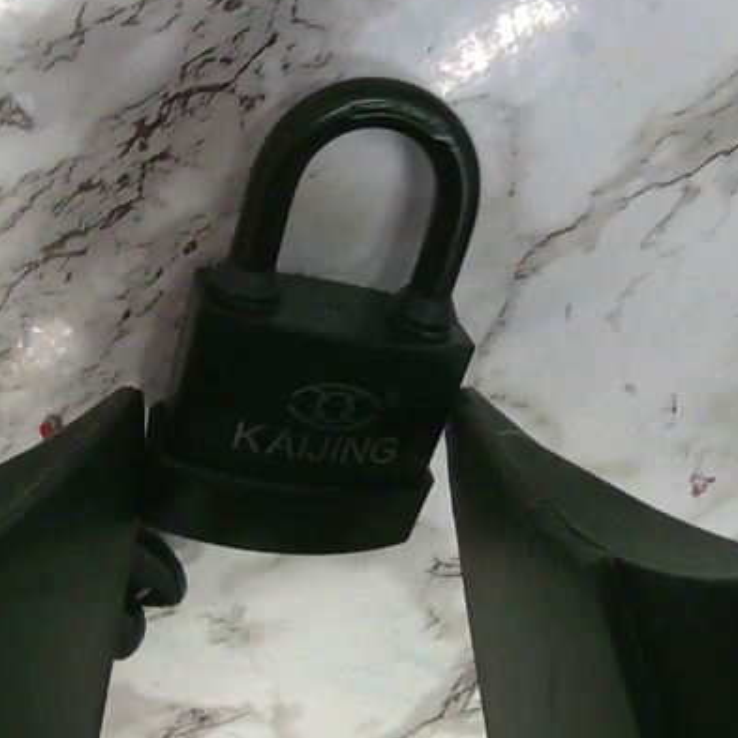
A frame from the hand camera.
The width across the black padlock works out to 5.1 centimeters.
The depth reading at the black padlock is 13.1 centimeters.
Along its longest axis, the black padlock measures 8.9 centimeters.
